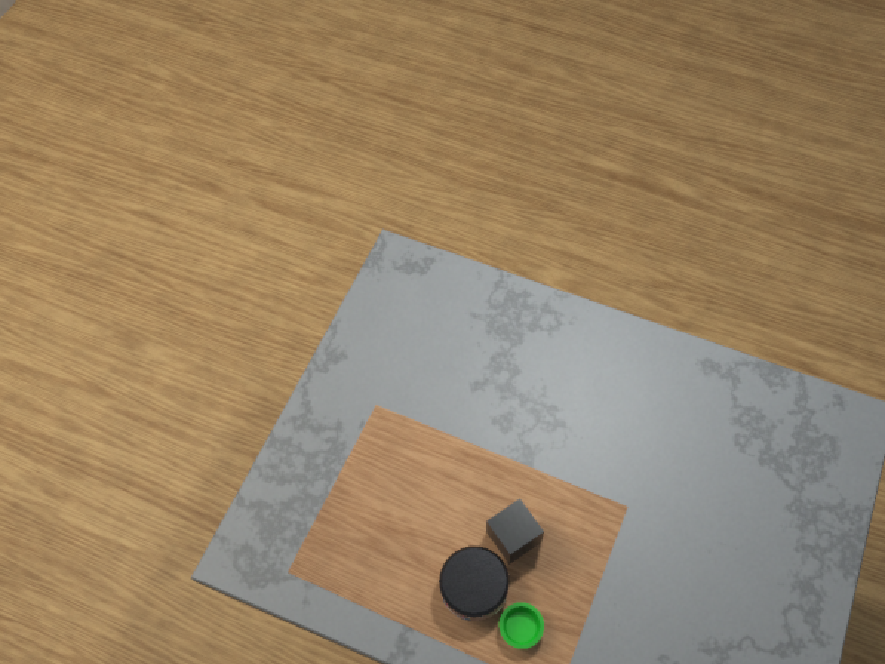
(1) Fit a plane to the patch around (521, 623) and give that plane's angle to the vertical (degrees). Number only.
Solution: 90
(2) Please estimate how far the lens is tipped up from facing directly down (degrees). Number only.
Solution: 28
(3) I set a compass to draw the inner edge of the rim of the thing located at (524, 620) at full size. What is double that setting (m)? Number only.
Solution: 0.044
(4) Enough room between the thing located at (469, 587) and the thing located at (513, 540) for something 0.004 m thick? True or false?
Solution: True
